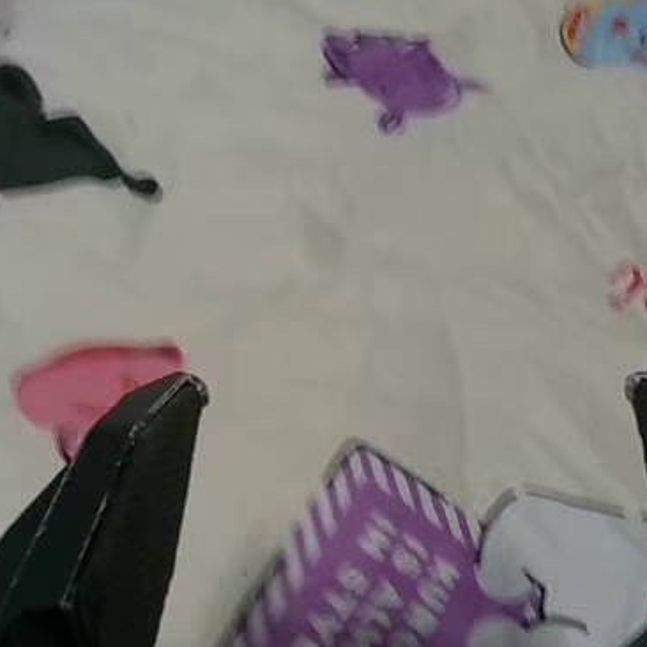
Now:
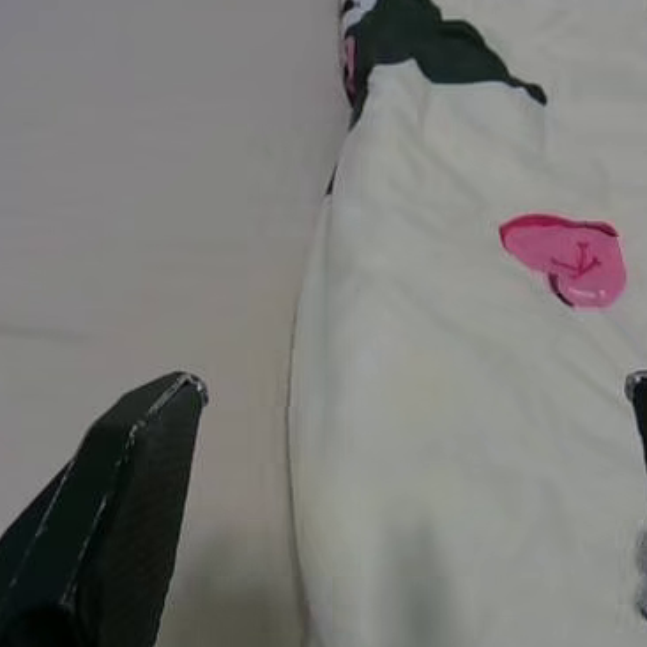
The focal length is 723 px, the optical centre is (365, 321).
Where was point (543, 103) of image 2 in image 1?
[153, 198]
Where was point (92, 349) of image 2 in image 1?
out of view
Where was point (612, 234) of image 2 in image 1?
[174, 354]
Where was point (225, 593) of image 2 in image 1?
out of view
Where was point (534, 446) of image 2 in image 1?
out of view
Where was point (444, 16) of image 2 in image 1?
[50, 114]
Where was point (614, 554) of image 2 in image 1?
out of view
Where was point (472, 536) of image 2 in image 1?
out of view
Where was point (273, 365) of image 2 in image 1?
out of view
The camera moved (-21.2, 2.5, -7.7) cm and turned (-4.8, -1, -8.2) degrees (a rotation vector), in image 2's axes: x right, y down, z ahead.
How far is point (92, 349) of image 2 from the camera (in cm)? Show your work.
Match in image 1: out of view, so can't triangulate
Estimated depth: about 37.6 cm
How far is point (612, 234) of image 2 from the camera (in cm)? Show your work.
Match in image 1: (174, 354)
Lens distortion: small
With the camera's turn undone = (174, 354) rotated by (4.8, 1, 8.2) degrees = (189, 267)
Shift in x = 189 - 612 = -423 px
Pixels from centre = 189 - 365 = -176 px
Depth = (focal length * move right - pixels from centre * move ahead) / shift = (723 * (-21.2) - (-176) * (-7.7)) / (-423) = (-15327.6 - 1355.2) / (-423) = -16682.8 / (-423) = 39.4 cm
